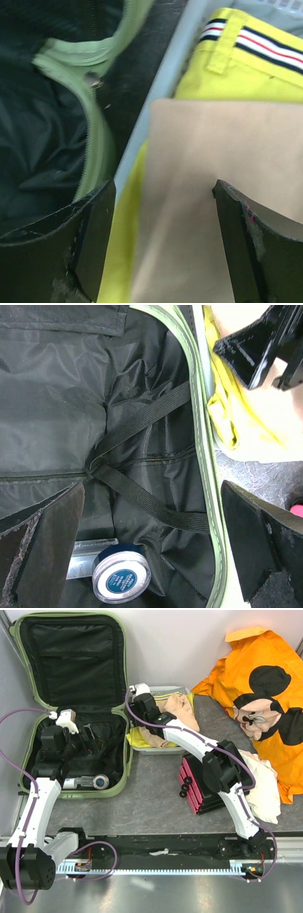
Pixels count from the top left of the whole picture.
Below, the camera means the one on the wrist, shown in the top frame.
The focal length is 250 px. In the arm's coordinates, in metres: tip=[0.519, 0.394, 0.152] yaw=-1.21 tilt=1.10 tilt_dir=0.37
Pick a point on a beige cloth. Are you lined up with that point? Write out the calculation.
Beige cloth: at (252, 151)
Spot straight below the gripper: (165, 186)
Gap right in the picture: about 0.055 m
Gap up in the picture: about 0.020 m
Picture right, in the arm's axes = (cos(yaw), sin(yaw)) = (cos(-1.21), sin(-1.21)) = (0.353, -0.936)
Picture up, in the arm's axes = (-sin(yaw), cos(yaw)) = (0.936, 0.353)
Move = gap right * picture right + gap up * picture up = 0.055 * (0.353, -0.936) + 0.020 * (0.936, 0.353) = (0.038, -0.044) m
Goal = tip + move = (0.519, 0.394) + (0.038, -0.044) = (0.557, 0.350) m
Distance to move = sqrt(0.038^2 + (-0.044)^2) = 0.058 m
Lined up (within 0.02 m)? 0.058 >= 0.02, so no
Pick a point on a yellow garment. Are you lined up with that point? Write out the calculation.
Yellow garment: at (271, 70)
Spot straight below the gripper: (165, 186)
Gap right in the picture: about 0.074 m
Gap up in the picture: about 0.080 m
Picture right, in the arm's axes = (cos(yaw), sin(yaw)) = (cos(-1.21), sin(-1.21)) = (0.353, -0.936)
Picture up, in the arm's axes = (-sin(yaw), cos(yaw)) = (0.936, 0.353)
Move = gap right * picture right + gap up * picture up = 0.074 * (0.353, -0.936) + 0.080 * (0.936, 0.353) = (0.101, -0.041) m
Goal = tip + move = (0.519, 0.394) + (0.101, -0.041) = (0.620, 0.353) m
Distance to move = sqrt(0.101^2 + (-0.041)^2) = 0.109 m
Lined up (within 0.02 m)? 0.109 >= 0.02, so no
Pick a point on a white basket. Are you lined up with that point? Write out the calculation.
White basket: at (157, 82)
Spot straight below the gripper: (165, 186)
Gap right in the picture: about -0.006 m
Gap up in the picture: about 0.079 m
Picture right, in the arm's axes = (cos(yaw), sin(yaw)) = (cos(-1.21), sin(-1.21)) = (0.353, -0.936)
Picture up, in the arm's axes = (-sin(yaw), cos(yaw)) = (0.936, 0.353)
Move = gap right * picture right + gap up * picture up = -0.006 * (0.353, -0.936) + 0.079 * (0.936, 0.353) = (0.072, 0.034) m
Goal = tip + move = (0.519, 0.394) + (0.072, 0.034) = (0.591, 0.428) m
Distance to move = sqrt(0.072^2 + 0.034^2) = 0.080 m
Lined up (within 0.02 m)? 0.080 >= 0.02, so no
